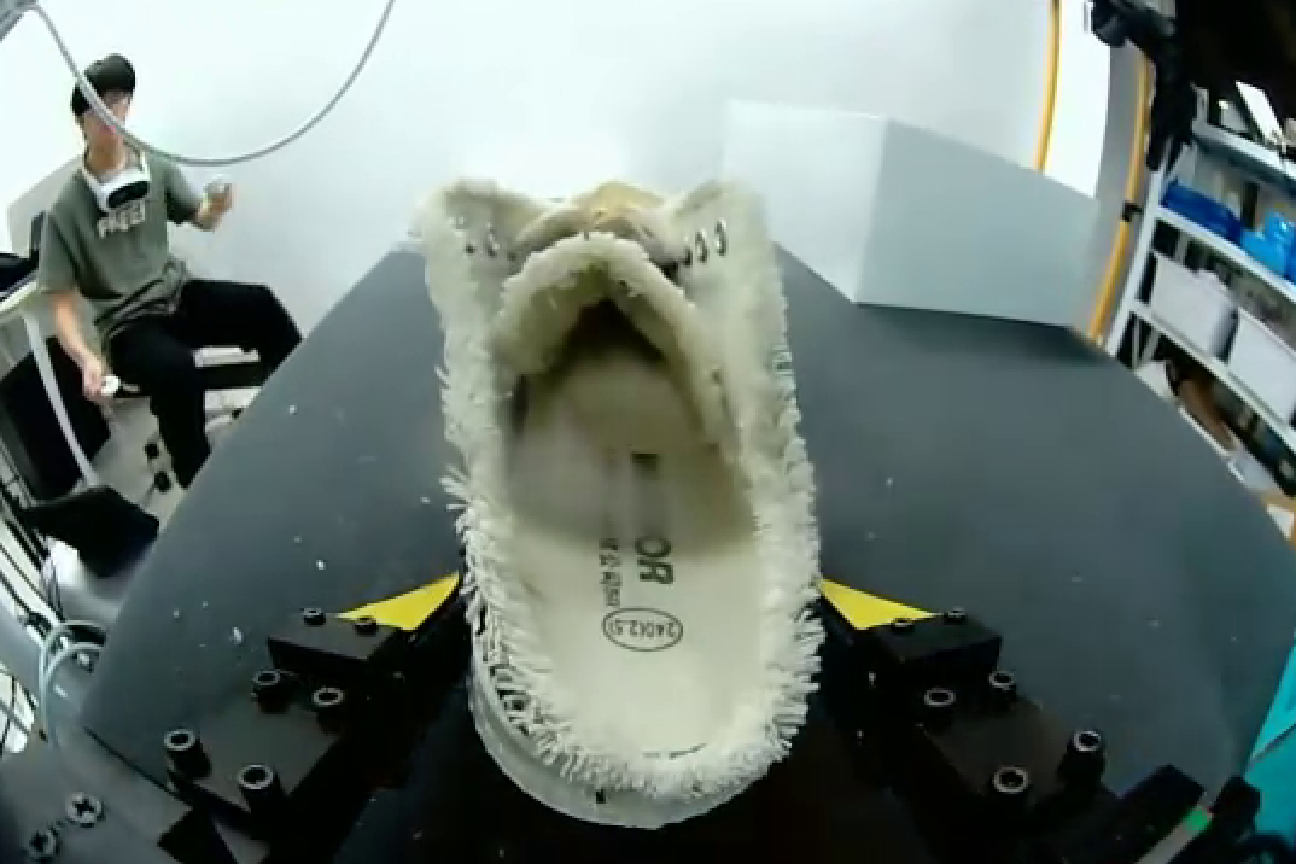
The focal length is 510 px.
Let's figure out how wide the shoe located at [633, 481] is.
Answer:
7.2 cm
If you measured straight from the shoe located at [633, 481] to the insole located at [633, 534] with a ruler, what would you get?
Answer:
1.7 cm
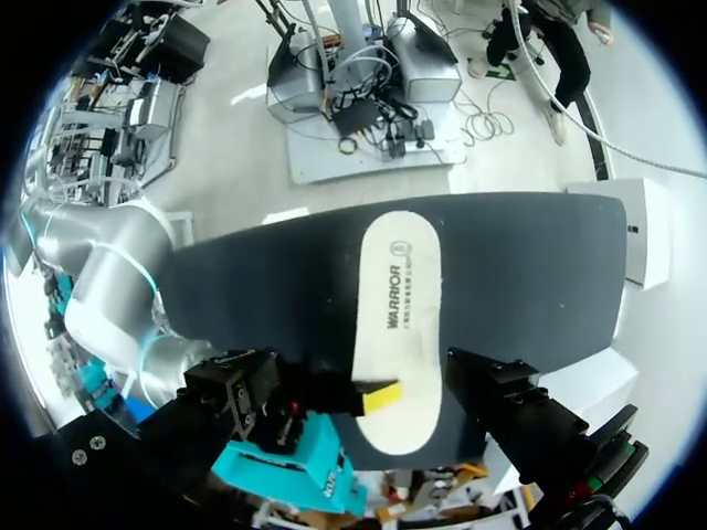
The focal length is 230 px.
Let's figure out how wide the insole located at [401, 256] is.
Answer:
6.7 cm
